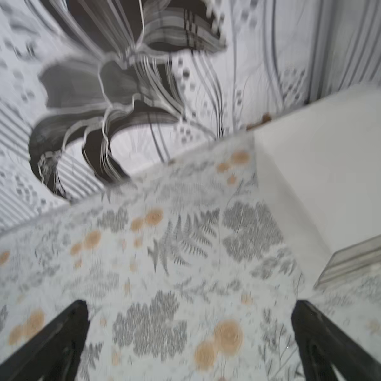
Before grasping the white box located at (350, 171), what lateral and vertical alignment move is needed? In centimetres, please. A rough figure will do. Positive means right and down.
Answer: +16, -1
Would the white box located at (350, 171) remain out ahead of the end effector after it moves 30 cm forward? Reply YES or NO.
Answer: NO
